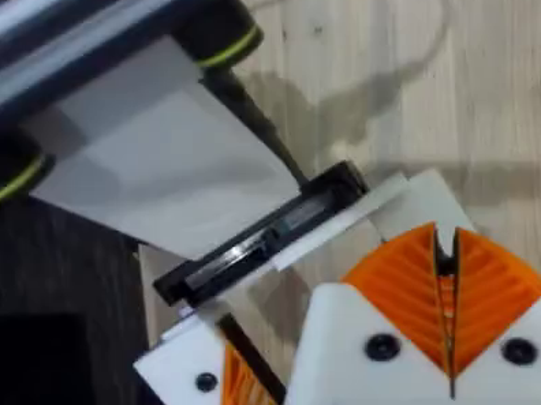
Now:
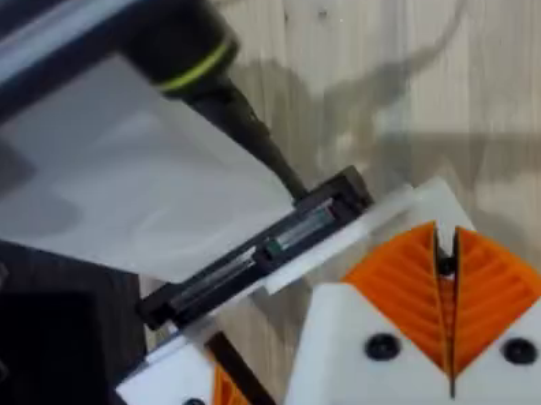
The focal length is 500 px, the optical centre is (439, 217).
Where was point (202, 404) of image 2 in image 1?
[214, 378]
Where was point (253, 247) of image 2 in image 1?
[264, 227]
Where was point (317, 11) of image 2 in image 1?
[313, 27]
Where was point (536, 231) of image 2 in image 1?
[521, 229]
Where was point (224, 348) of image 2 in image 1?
[233, 327]
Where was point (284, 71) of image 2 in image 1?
[282, 82]
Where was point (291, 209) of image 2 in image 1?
[297, 193]
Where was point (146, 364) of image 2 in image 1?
[162, 341]
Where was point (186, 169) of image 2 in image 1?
[210, 150]
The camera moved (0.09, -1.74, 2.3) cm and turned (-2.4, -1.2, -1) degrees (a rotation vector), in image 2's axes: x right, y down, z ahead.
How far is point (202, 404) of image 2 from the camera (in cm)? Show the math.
Same point in image 1: (214, 378)
Lens distortion: small
Without the rotation = (214, 378) rotated by (2.4, 1.2, 1) degrees = (227, 350)
Parallax in y = 350 - 404 = -54 px
Pixels from centre = 350 - 217 = 133 px
Depth = (focal length * move down - pixels from centre * move ahead) / parallax = (500 * (-1.74) - 133 * 2.3) / (-54) = (-870 - 305.9) / (-54) = -1175.9 / (-54) = 21.8 cm
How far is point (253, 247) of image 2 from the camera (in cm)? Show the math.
Same point in image 1: (264, 227)
Lens distortion: small
Without the rotation = (264, 227) rotated by (2.4, 1.2, 1) degrees = (276, 203)
Parallax in y = 203 - 247 = -44 px
Pixels from centre = 203 - 217 = -14 px
Depth = (focal length * move down - pixels from centre * move ahead) / parallax = (500 * (-1.74) - (-14) * 2.3) / (-44) = (-870 - (-32.2)) / (-44) = -837.8 / (-44) = 19.0 cm
